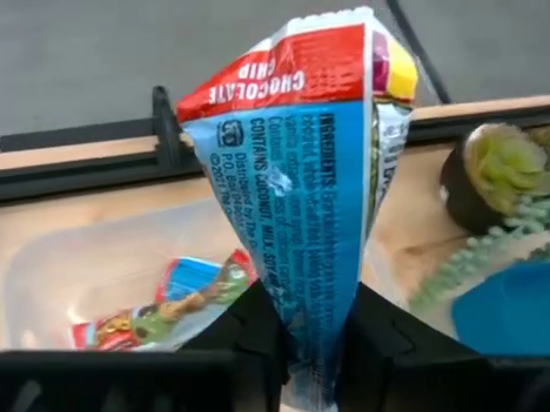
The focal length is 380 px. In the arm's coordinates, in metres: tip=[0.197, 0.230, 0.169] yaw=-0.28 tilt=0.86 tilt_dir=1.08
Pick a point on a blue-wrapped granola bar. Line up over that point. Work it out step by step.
Blue-wrapped granola bar: pixel (306, 176)
Where the gripper would land: (305, 281)
Gap right in the image ≈ -0.017 m
Gap up in the image ≈ -0.001 m
Image right, in the arm's axes = (cos(yaw), sin(yaw)) = (cos(-0.28), sin(-0.28)) = (0.961, -0.276)
Image up, in the arm's axes = (-sin(yaw), cos(yaw)) = (0.276, 0.961)
Move = gap right × image right + gap up × image up = -0.017 × (0.961, -0.276) + (-0.001) × (0.276, 0.961) = (-0.017, 0.004) m
New position = tip + move = (0.197, 0.230) + (-0.017, 0.004) = (0.180, 0.234) m
Distance to move = √((-0.017)² + 0.004²) = 0.017 m
Lined up to begin with (within 0.02 m)? 0.017 < 0.02, so yes
